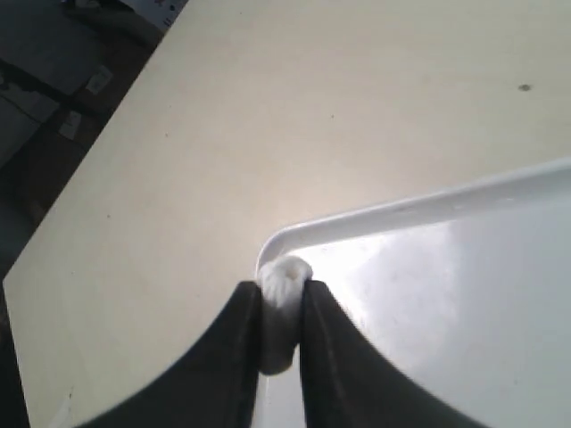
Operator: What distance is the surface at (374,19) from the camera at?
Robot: 402 mm.
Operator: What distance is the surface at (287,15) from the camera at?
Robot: 513 mm.
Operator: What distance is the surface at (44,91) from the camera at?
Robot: 1515 mm.
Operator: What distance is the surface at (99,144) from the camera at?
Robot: 766 mm.
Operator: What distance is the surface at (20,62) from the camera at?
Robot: 1523 mm.
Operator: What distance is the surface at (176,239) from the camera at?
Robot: 467 mm.
